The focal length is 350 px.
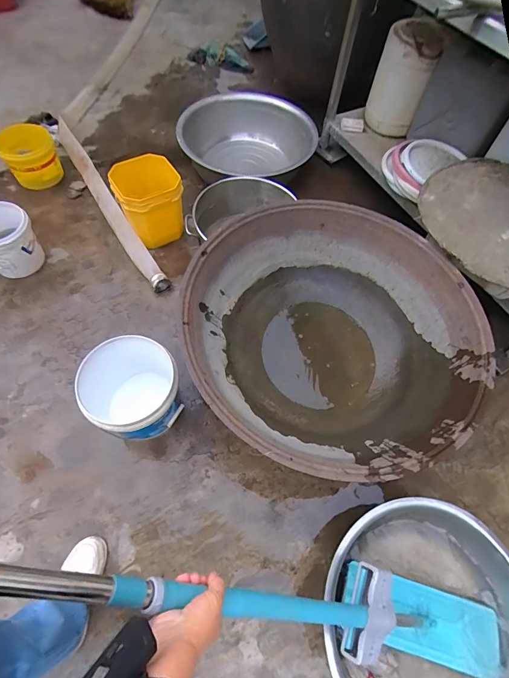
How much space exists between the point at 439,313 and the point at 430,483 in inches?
21.20

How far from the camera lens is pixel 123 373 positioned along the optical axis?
44.23 inches

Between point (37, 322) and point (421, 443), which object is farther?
point (37, 322)

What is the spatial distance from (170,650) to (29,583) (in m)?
0.148

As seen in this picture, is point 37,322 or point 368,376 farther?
point 37,322

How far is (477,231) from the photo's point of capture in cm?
105.5

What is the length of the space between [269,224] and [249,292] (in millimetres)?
231

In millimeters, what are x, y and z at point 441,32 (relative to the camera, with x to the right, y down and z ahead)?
(707, -1158, 1316)

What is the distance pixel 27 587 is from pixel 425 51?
6.234 ft

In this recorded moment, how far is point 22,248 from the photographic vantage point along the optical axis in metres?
1.263

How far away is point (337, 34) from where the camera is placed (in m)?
1.515

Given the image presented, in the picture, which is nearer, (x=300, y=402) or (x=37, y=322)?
(x=300, y=402)

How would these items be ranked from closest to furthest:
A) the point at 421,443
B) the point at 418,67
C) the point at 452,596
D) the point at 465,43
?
the point at 421,443
the point at 452,596
the point at 465,43
the point at 418,67

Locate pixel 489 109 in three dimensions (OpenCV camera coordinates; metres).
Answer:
(0.861, -0.841, 1.278)

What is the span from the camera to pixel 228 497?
1058 mm

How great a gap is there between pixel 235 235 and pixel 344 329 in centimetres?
48.7

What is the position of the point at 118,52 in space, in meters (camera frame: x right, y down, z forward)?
(-0.766, -1.622, 1.968)

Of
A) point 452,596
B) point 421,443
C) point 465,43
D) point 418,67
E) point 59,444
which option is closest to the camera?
point 421,443

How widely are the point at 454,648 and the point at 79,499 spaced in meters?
1.066

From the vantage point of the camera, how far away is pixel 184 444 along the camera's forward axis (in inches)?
43.92

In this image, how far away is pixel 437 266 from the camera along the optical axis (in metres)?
1.065

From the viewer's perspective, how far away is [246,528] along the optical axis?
102.9 cm

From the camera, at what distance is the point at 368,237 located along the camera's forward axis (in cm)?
115.4
